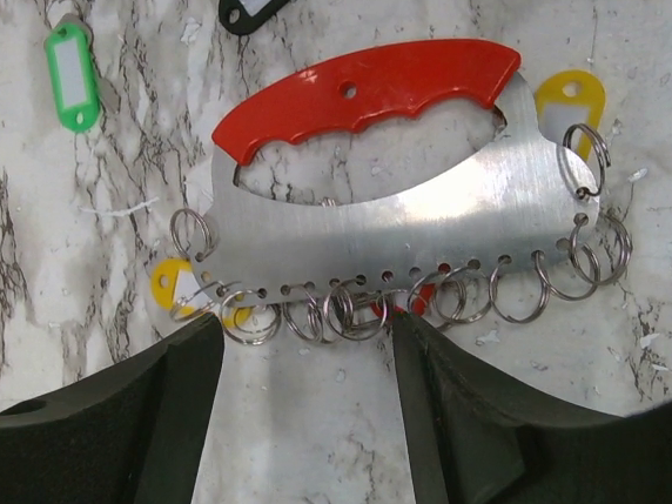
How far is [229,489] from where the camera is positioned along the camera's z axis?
18.9 cm

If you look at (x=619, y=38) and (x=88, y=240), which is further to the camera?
(x=88, y=240)

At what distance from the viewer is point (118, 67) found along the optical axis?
0.674 feet

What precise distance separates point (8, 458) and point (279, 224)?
0.457 ft

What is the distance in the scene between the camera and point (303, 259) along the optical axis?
0.180 m

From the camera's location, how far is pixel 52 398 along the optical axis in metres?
0.079

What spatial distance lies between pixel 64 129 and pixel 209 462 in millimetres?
165

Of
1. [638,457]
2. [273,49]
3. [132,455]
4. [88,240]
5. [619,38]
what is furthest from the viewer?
[88,240]

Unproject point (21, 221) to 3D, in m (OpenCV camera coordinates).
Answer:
(-0.151, -0.015, 0.218)

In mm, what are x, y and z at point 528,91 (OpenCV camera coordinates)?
(65, -54, 157)

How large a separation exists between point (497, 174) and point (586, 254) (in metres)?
0.041

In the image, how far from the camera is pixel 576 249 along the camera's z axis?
0.153 meters

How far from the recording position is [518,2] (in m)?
0.165

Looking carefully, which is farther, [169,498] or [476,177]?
[476,177]

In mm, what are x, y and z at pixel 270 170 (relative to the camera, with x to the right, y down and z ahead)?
(-26, -33, 187)

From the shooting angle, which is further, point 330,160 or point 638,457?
point 330,160

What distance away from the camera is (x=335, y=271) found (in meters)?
0.175

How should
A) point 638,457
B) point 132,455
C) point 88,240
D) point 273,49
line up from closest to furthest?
point 638,457 → point 132,455 → point 273,49 → point 88,240

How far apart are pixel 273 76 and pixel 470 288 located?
11.4cm

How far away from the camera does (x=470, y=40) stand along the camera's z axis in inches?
6.25

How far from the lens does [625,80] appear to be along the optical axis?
156 mm

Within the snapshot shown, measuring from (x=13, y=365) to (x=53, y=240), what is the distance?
0.216 feet

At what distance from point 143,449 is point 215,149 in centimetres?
13.7
